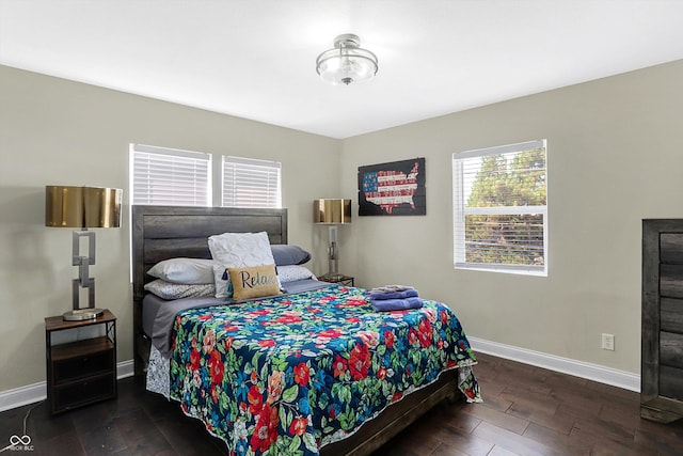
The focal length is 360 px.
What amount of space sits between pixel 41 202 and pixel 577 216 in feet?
13.6

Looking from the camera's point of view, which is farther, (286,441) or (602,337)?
(602,337)

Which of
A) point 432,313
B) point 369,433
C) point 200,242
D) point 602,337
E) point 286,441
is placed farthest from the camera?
point 200,242

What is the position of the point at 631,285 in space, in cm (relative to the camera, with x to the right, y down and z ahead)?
(219, 44, 273)

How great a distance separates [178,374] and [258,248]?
1.17m

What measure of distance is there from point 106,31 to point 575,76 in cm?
324

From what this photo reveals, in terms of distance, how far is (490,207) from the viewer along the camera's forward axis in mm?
3484

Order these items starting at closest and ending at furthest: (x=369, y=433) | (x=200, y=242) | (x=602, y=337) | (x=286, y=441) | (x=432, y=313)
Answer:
1. (x=286, y=441)
2. (x=369, y=433)
3. (x=432, y=313)
4. (x=602, y=337)
5. (x=200, y=242)

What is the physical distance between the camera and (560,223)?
3.03 metres

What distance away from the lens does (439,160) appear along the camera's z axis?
3809 mm

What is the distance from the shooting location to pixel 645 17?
1983 mm

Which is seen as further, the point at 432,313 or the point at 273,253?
the point at 273,253

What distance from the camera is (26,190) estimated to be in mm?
2602

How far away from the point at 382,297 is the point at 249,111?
2.33 meters

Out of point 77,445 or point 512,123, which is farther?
point 512,123

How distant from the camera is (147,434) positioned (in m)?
2.20

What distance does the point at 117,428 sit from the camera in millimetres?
2254

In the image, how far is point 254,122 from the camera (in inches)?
155

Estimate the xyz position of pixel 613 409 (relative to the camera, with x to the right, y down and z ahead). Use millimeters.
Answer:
(1825, 1219, 2426)

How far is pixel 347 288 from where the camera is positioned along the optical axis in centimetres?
315

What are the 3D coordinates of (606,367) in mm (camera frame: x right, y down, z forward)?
(2077, 1095, 2828)

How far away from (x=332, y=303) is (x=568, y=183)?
2.17 meters

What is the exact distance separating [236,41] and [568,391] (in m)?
3.37
